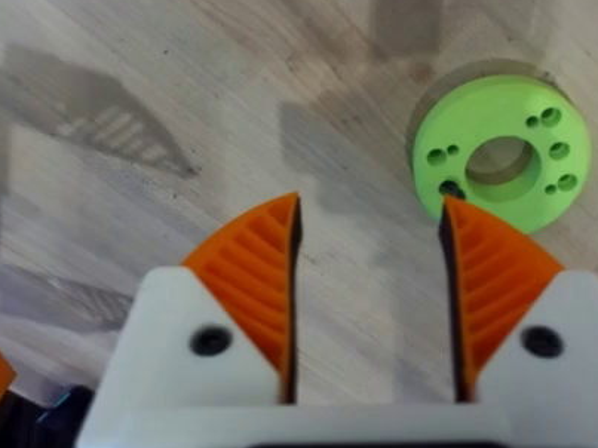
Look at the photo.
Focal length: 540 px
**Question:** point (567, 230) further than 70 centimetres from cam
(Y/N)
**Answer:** N

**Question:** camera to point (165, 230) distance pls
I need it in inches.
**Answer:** 13.1 inches

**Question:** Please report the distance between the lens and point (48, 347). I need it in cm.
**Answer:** 39.6 centimetres

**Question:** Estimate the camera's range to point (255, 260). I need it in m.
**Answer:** 0.170 metres

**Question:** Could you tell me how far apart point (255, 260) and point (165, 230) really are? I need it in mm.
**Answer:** 175 millimetres

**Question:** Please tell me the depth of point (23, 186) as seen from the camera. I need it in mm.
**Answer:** 327 millimetres

